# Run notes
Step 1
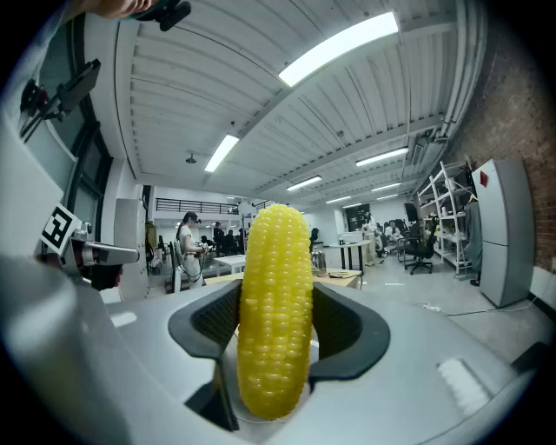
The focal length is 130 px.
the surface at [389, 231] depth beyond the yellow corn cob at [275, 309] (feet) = 11.5
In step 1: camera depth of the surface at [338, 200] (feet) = 16.5
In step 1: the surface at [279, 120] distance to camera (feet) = 5.9
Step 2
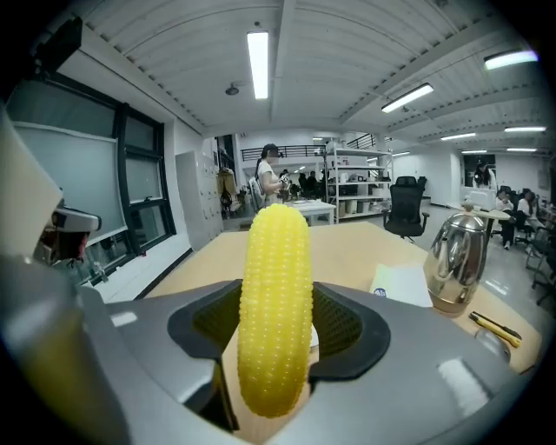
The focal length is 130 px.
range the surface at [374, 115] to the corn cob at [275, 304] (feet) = 14.0
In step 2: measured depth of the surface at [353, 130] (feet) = 9.7
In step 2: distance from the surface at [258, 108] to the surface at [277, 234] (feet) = 10.7
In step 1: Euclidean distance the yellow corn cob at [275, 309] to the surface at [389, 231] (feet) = 16.6
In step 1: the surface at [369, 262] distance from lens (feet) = 10.0
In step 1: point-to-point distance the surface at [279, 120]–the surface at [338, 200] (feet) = 13.5
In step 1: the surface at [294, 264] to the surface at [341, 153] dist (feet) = 10.4
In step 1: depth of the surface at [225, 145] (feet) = 5.6
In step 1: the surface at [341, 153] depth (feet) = 8.5
